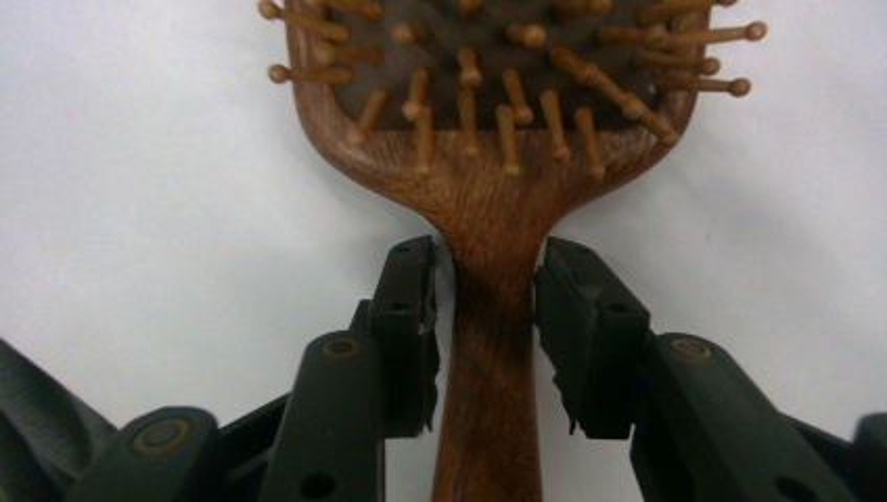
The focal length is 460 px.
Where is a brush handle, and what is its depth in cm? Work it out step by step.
Location: (488, 450)
Edge pixels: (448, 377), (532, 377)
Apparent span = 532 - 448 = 84 px
Physical span ≈ 1.6 cm
Distance from the camera = focal length * physical span / apparent span = 460 * 1.6 / 84 = 8.8 cm
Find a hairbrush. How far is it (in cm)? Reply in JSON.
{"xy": [490, 107], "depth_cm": 7.2}
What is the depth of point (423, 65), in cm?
6.9
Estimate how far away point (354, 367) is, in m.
0.062
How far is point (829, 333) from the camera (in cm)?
11.8
